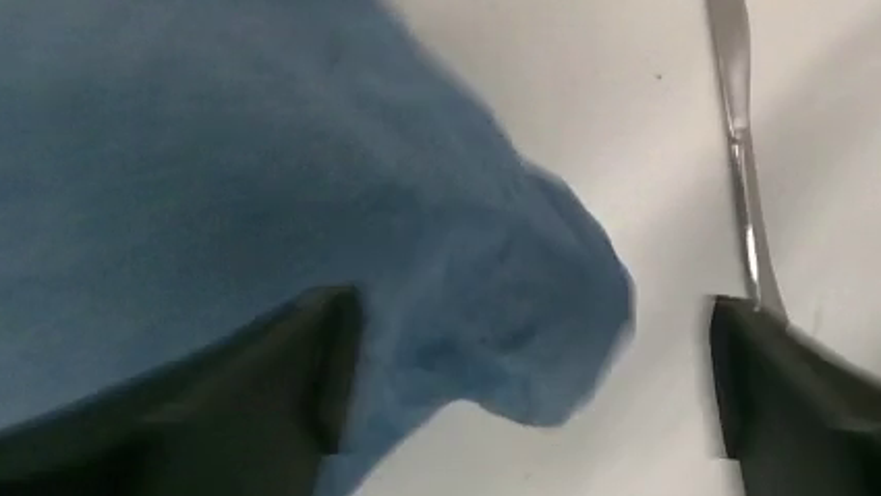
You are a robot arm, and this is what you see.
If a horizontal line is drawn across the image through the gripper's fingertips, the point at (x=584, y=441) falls below it.
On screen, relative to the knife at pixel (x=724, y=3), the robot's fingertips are lower.
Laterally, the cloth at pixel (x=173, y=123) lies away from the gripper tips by 12.6 centimeters to the left.
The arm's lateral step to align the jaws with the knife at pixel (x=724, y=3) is 8.3 centimeters to the right.
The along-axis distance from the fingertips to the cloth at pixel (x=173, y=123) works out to 11.5 centimeters.
